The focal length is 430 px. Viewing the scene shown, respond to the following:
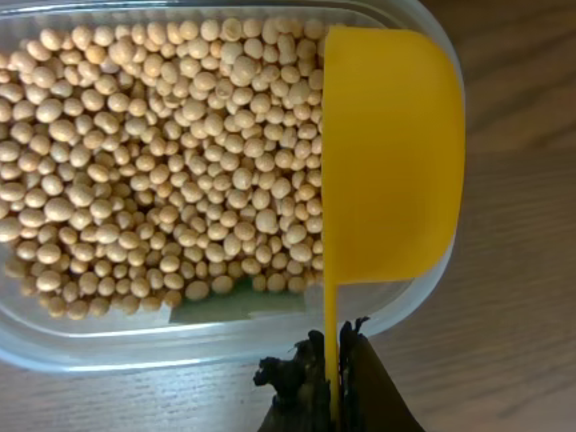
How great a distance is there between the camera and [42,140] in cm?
14.0

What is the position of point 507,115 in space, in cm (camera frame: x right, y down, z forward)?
(10.6, -4.8, 20.0)

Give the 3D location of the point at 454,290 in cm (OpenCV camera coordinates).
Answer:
(9.2, 4.1, 23.3)

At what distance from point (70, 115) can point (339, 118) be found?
93mm

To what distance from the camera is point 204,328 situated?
0.487 feet

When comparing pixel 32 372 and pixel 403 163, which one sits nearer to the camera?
pixel 403 163

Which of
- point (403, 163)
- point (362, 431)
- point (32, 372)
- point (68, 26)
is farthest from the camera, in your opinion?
point (32, 372)

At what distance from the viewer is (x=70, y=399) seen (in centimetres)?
23.8

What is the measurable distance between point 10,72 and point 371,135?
112mm

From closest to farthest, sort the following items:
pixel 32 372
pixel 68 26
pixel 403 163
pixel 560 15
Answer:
pixel 403 163, pixel 68 26, pixel 560 15, pixel 32 372

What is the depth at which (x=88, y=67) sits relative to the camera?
136mm

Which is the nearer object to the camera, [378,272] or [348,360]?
[348,360]

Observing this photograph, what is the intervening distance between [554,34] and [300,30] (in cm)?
13.0

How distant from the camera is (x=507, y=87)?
0.640ft

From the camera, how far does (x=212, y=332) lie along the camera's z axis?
14.9cm

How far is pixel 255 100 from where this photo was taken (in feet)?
0.47

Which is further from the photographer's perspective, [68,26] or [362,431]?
[68,26]

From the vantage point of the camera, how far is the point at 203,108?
5.79 inches

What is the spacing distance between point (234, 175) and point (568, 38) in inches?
6.58

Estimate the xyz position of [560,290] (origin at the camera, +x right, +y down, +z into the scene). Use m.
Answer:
(0.159, 0.043, 0.240)

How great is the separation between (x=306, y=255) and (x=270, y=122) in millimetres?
49

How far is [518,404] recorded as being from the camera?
270mm

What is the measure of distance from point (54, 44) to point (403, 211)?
0.11 meters
